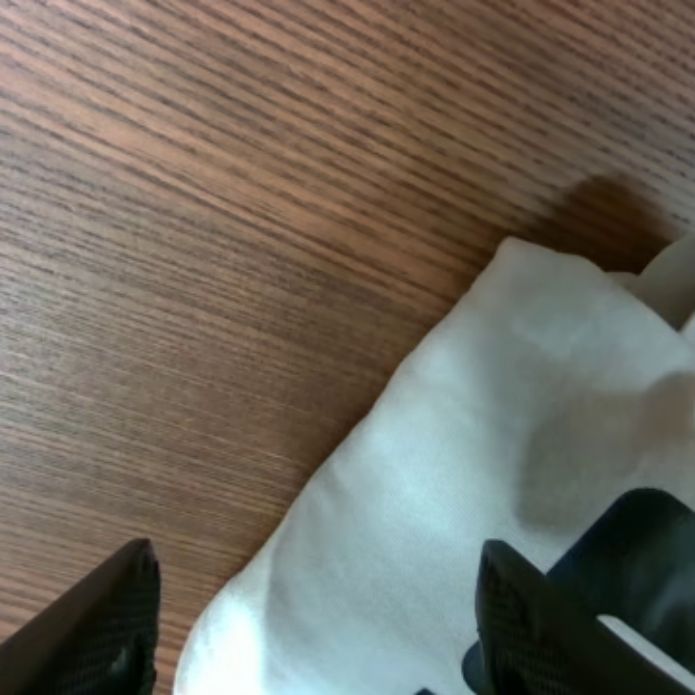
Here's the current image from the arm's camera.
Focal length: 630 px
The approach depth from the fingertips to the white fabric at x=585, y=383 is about 0.028 metres.
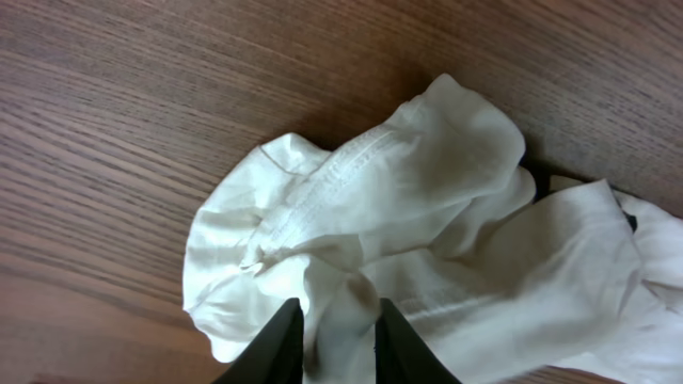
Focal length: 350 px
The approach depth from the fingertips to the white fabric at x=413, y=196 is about 0.048 metres.
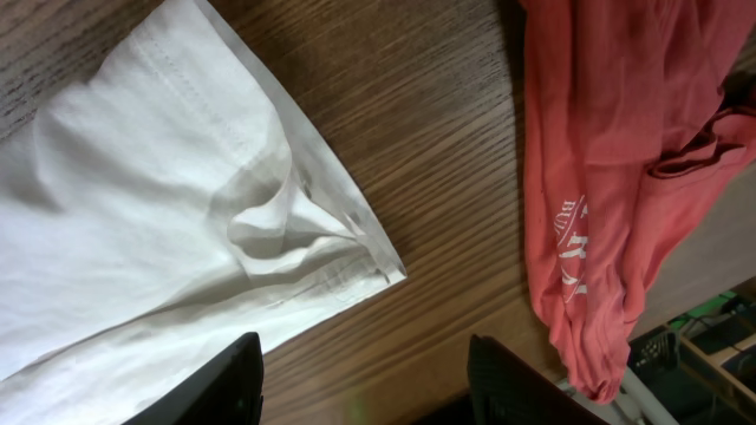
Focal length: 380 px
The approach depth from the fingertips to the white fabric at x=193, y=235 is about 0.086 metres.
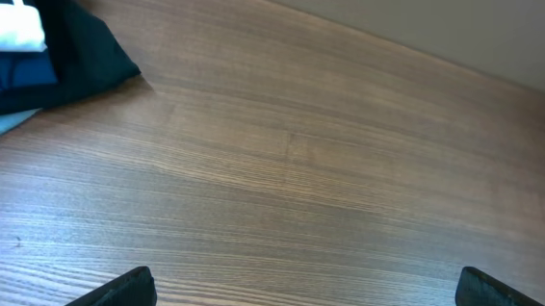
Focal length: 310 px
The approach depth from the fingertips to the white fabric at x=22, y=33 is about 0.247 metres.
